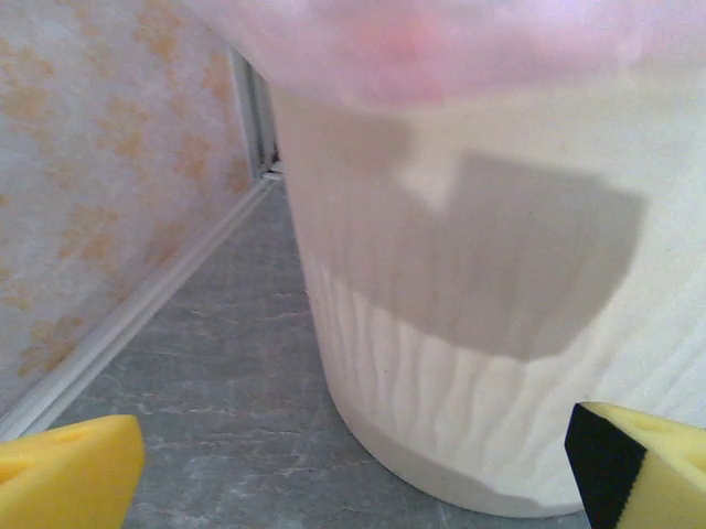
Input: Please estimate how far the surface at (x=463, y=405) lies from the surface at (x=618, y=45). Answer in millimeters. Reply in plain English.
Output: The vector from the surface at (x=463, y=405) to the surface at (x=618, y=45) has a length of 126 mm.
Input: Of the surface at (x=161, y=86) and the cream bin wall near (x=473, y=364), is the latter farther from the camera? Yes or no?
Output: No
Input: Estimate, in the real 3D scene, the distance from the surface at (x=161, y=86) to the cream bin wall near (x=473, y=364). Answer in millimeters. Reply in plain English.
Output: In the real scene, the surface at (x=161, y=86) and the cream bin wall near (x=473, y=364) are separated by 378 mm, point to point.
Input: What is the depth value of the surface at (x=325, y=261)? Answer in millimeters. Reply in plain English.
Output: Along the camera's viewing axis, the surface at (x=325, y=261) is 160 mm out.
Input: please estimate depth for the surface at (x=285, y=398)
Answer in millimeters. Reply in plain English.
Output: The z-distance from the camera to the surface at (x=285, y=398) is 277 mm.
